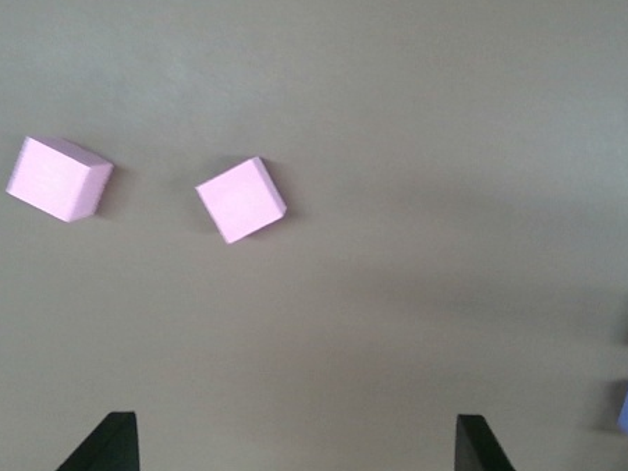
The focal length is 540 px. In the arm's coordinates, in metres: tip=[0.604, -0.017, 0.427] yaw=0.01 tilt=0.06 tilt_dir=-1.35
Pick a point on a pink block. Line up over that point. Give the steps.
Pink block: at (61, 179)
Spot straight below the gripper: (315, 239)
Offset right in the picture ≈ -0.242 m
Offset up in the picture ≈ 0.072 m
Picture right, in the arm's axes = (cos(yaw), sin(yaw)) = (cos(0.01), sin(0.01)) = (1.000, 0.010)
Picture up, in the arm's axes = (-sin(yaw), cos(yaw)) = (-0.010, 1.000)
Move = offset right × picture right + offset up × picture up = -0.242 × (1.000, 0.010) + 0.072 × (-0.010, 1.000) = (-0.243, 0.070) m
New position = tip + move = (0.604, -0.017) + (-0.243, 0.070) = (0.361, 0.053) m
Distance to move = √((-0.243)² + 0.070²) = 0.253 m
Lined up already (within 0.02 m)? 0.253 ≥ 0.02, so no
